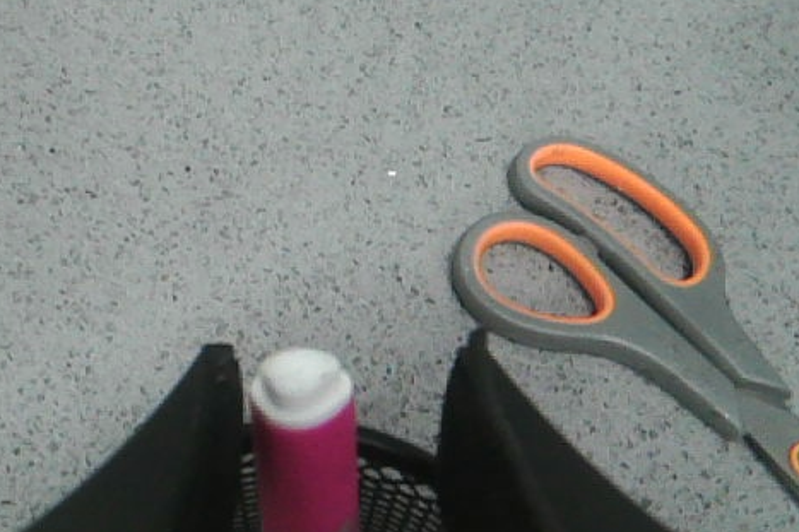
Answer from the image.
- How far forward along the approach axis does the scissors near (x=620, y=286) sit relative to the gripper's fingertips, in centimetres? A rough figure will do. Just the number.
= 13
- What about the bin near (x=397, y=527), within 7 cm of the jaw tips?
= Yep
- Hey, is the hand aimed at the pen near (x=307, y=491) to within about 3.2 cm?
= Yep
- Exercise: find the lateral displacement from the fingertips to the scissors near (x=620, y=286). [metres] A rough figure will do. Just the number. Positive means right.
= +0.09
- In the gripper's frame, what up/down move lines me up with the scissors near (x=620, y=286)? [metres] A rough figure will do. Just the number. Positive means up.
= -0.05
